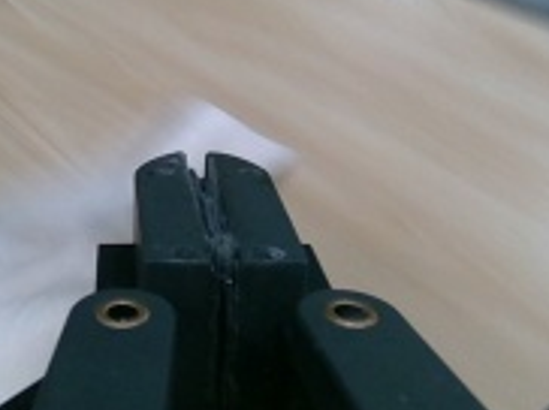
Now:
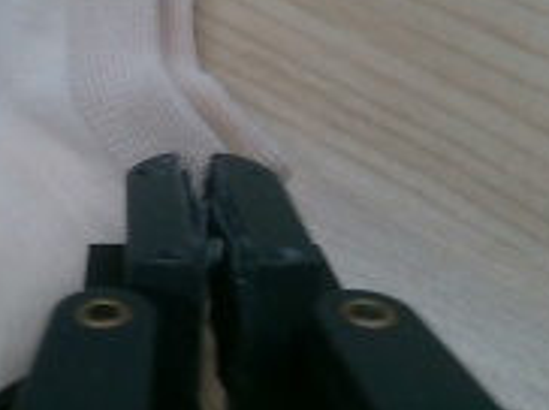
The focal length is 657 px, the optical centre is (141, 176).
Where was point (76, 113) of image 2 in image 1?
out of view
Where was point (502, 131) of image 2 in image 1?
out of view
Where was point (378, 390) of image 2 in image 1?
on the gripper
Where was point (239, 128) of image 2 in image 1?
out of view
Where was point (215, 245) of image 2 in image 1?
on the gripper
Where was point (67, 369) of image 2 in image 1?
on the gripper
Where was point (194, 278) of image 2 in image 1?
on the gripper
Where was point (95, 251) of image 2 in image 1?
on the gripper
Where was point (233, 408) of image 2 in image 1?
on the gripper
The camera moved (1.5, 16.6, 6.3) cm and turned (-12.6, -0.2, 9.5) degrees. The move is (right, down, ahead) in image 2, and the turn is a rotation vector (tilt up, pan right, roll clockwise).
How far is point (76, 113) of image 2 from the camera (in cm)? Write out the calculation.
In image 1: out of view, so can't triangulate
Estimated depth ≈ 11.3 cm
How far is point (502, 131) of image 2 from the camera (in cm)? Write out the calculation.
In image 1: out of view, so can't triangulate
Estimated depth ≈ 11.6 cm
